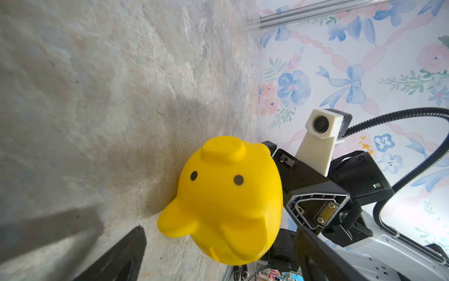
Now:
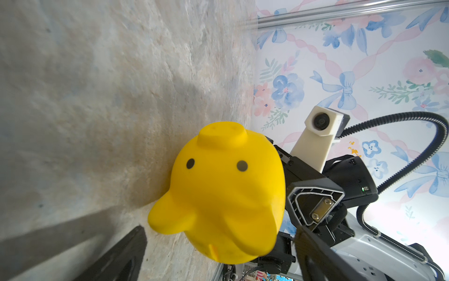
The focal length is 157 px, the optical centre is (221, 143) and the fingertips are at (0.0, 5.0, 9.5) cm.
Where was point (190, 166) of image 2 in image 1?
[193, 178]
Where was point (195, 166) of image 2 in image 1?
[197, 178]
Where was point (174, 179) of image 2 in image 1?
[180, 188]
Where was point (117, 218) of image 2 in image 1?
[134, 223]
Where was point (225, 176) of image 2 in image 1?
[223, 189]
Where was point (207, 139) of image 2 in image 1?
[209, 154]
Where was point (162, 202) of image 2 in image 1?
[169, 210]
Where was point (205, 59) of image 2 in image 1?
[206, 72]
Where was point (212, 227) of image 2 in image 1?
[213, 233]
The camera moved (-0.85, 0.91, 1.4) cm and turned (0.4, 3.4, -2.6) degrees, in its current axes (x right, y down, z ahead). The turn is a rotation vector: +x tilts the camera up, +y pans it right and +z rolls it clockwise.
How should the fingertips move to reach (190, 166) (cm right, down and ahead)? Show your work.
In image 1: (193, 178)
Lens distortion: small, but non-square pixels can throw off triangulation
Depth ~ 10.5 cm
Right of the camera = (x - centre x) * depth / focal length = (190 - 221) * 10.5 / 157 = -2.1 cm
Down from the camera = (y - centre y) * depth / focal length = (166 - 143) * 10.5 / 157 = 1.5 cm
From the fingertips = (right, down, depth) - fingertips = (-2.1, 1.5, 10.5) - (0.0, 5.0, 9.5) = (-2.1, -3.5, 1.0) cm
Would closing now pinch that exact spot? no
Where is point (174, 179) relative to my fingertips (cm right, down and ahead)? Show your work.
In image 1: (180, 188)
Lens distortion: small
With the camera's turn undone = (180, 188) rotated by (-0.4, -3.4, 2.6) degrees = (168, 188)
Shift in y = 188 - 179 = 9 px, too small to triangulate
Depth ~ 11.1 cm
Right of the camera = (x - centre x) * depth / focal length = (174 - 221) * 11.1 / 157 = -3.3 cm
Down from the camera = (y - centre y) * depth / focal length = (179 - 143) * 11.1 / 157 = 2.5 cm
From the fingertips = (right, down, depth) - fingertips = (-3.3, 2.5, 11.1) - (0.0, 5.0, 9.5) = (-3.3, -2.5, 1.6) cm
Would closing now pinch that exact spot? no
